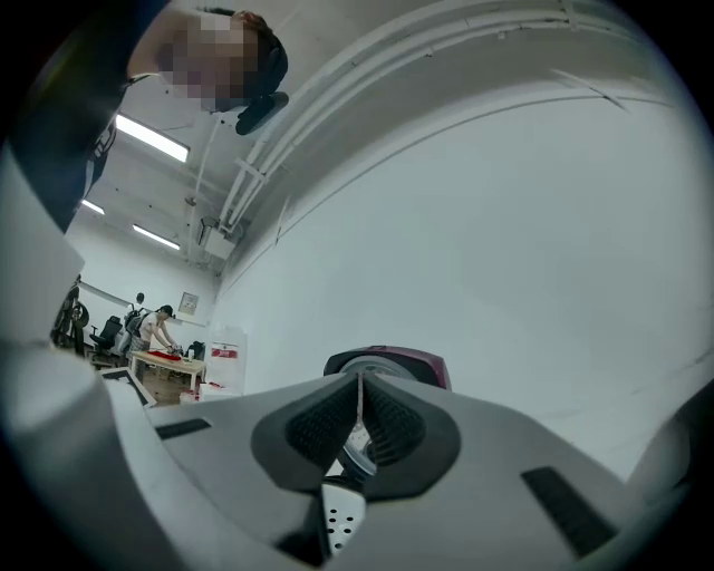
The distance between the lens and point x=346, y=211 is 81.5cm.
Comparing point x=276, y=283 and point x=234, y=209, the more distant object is point x=234, y=209.
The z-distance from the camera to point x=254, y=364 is 95.2cm.
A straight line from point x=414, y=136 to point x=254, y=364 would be 166.2cm long.
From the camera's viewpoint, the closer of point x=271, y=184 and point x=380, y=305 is point x=380, y=305.
